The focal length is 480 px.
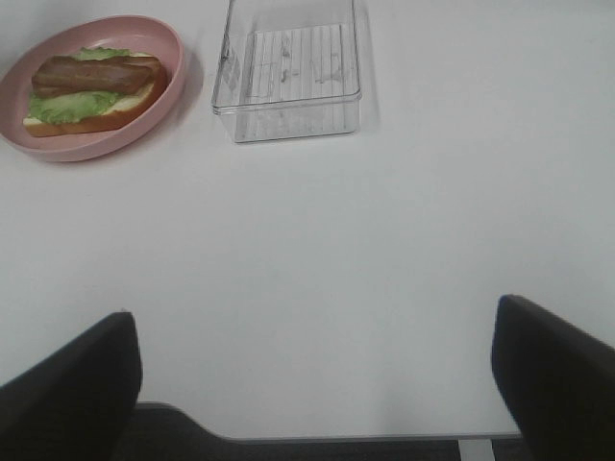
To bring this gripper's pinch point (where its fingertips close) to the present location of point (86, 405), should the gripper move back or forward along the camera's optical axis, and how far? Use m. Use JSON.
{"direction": "back", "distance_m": 0.027}

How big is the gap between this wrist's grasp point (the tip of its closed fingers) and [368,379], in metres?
0.214

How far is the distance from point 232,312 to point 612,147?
13.02 inches

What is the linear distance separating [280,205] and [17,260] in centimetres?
22.6

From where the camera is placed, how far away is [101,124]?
470 mm

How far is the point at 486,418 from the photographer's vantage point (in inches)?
11.56

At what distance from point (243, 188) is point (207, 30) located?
24.4 centimetres

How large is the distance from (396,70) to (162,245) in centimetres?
28.1

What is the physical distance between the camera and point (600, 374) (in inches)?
3.21

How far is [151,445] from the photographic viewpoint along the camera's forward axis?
0.313 meters

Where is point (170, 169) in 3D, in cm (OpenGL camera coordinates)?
(-12.7, 4.1, -44.6)

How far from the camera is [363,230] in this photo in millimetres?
380

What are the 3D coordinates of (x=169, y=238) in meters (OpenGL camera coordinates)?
(-0.115, -0.021, -0.401)

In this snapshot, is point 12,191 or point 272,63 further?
point 272,63

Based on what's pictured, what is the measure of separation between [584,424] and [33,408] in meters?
0.093

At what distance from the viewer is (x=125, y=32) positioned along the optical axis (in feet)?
1.837

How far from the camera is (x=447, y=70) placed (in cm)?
47.2

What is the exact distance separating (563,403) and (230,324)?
0.928 feet

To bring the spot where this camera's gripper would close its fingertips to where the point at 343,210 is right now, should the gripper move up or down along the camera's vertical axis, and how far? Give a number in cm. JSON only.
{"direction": "up", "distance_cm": 3.4}

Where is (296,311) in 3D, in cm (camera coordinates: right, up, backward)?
(-0.8, -7.1, -34.9)

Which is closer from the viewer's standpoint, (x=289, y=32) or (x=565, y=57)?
(x=565, y=57)

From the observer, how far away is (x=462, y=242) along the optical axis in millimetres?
362

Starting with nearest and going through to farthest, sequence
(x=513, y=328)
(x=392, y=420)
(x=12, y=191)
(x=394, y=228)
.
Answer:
(x=513, y=328)
(x=392, y=420)
(x=394, y=228)
(x=12, y=191)

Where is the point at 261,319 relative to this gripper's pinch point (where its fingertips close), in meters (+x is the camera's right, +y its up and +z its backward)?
(-0.033, -0.046, -0.229)

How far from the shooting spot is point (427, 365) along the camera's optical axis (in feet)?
1.034

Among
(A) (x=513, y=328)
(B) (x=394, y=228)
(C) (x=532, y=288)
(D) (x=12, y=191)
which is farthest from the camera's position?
(D) (x=12, y=191)

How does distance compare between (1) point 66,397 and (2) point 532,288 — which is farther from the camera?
(2) point 532,288
